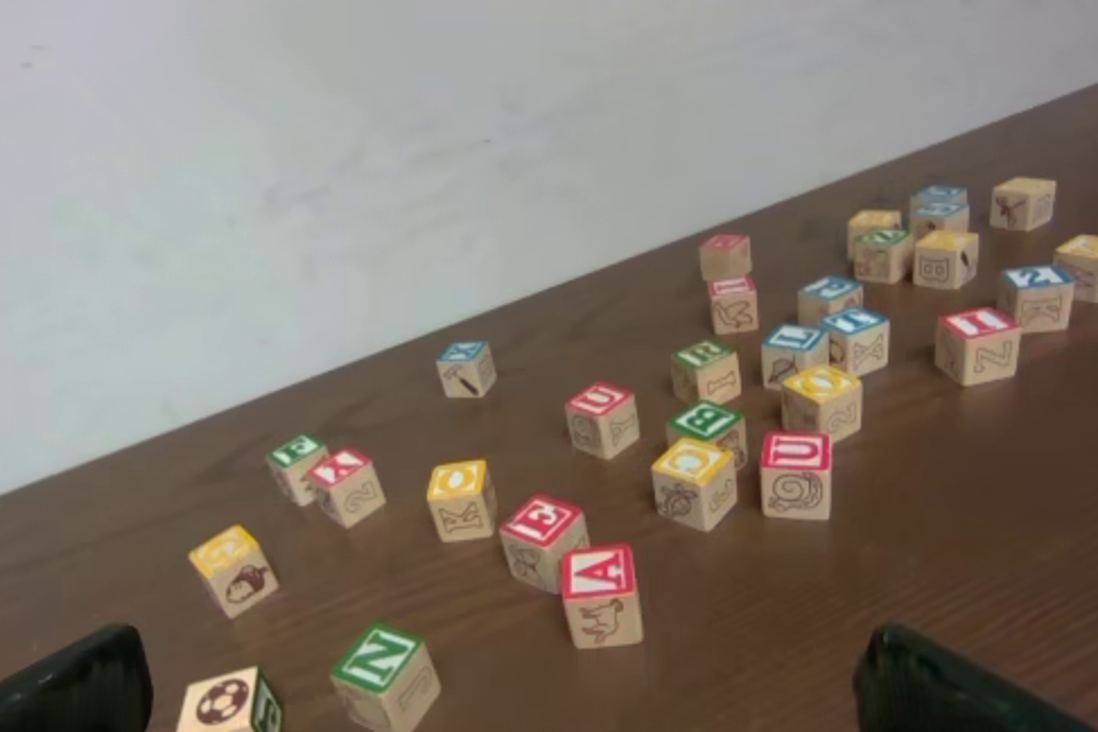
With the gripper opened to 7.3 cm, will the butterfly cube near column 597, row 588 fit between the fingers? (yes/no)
yes
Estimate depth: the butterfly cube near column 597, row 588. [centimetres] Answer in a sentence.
The estimated depth of the butterfly cube near column 597, row 588 from the camera is 29.9 cm.
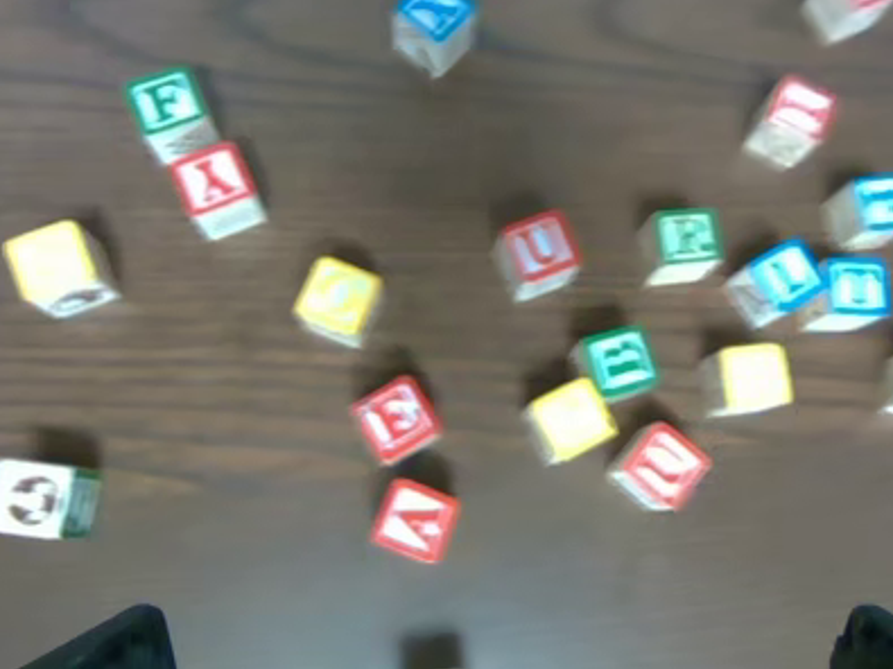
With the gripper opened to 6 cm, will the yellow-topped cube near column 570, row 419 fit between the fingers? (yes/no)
yes
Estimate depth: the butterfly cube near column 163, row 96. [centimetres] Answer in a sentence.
The estimated depth of the butterfly cube near column 163, row 96 from the camera is 33.9 cm.
